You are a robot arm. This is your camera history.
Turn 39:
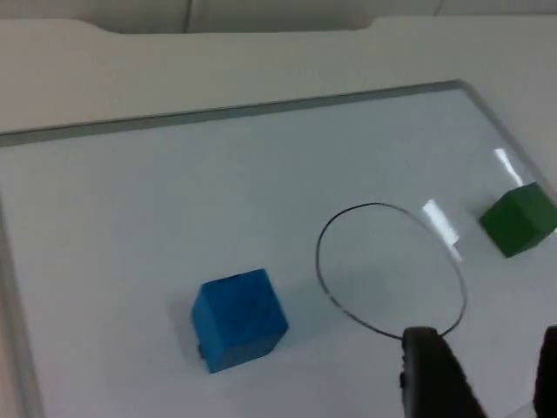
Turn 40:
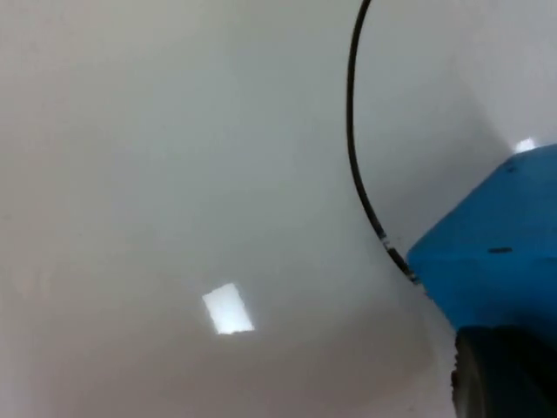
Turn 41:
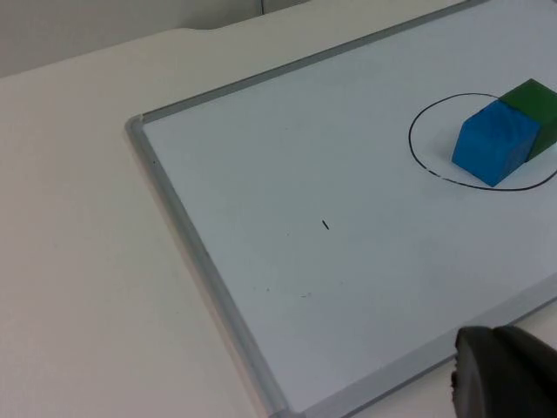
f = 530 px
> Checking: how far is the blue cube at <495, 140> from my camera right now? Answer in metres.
0.476
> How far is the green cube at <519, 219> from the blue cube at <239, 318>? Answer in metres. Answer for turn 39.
0.316
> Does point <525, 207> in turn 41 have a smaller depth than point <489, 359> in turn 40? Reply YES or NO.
NO
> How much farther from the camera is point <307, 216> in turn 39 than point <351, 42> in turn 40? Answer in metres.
0.357
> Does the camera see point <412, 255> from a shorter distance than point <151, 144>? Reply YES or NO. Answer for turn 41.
YES
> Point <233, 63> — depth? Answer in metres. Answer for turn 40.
0.132
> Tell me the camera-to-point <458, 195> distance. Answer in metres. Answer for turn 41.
0.503
